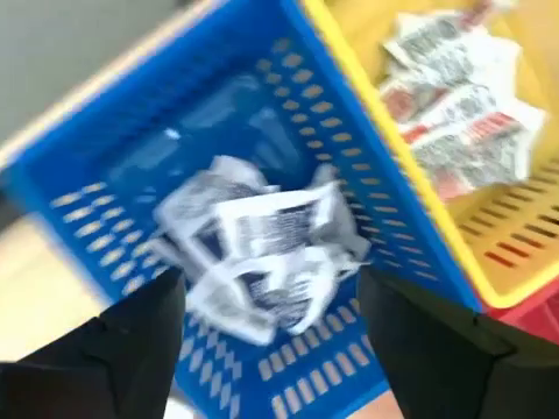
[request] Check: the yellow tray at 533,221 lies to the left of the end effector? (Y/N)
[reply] N
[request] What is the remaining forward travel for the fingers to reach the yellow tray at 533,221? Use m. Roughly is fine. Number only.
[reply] 0.05
